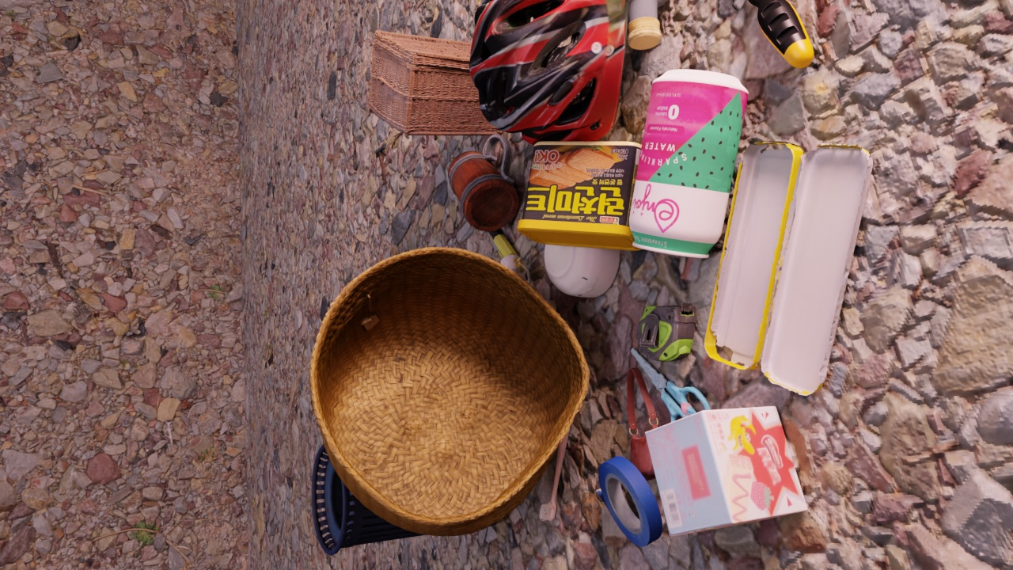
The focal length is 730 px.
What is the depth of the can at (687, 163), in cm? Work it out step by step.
Edge pixels: (704, 71), (672, 255)
Actual size: about 17.8 cm
Apparent size = sqrt((704 - 672)^2 + (255 - 71)^2) = 187 px
Depth = focal length * actual size / apparent size = 730 * 17.8 / 187 = 69.5 cm
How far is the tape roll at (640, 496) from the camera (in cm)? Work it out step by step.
Edge pixels: (605, 461), (655, 541)
Actual size: about 9.9 cm
Apparent size = sqrt((655 - 605)^2 + (541 - 461)^2) = 94 px
Depth = focal length * actual size / apparent size = 730 * 9.9 / 94 = 76.9 cm
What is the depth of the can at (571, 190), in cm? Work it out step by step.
Edge pixels: (525, 196), (630, 196)
Actual size: about 11.5 cm
Apparent size = 630 - 525 = 105 px
Depth = focal length * actual size / apparent size = 730 * 11.5 / 105 = 80.0 cm
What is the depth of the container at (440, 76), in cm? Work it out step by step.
Edge pixels: (375, 31), (496, 132)
Actual size: about 22.4 cm
Apparent size = sqrt((496 - 375)^2 + (132 - 31)^2) = 158 px
Depth = focal length * actual size / apparent size = 730 * 22.4 / 158 = 103.5 cm
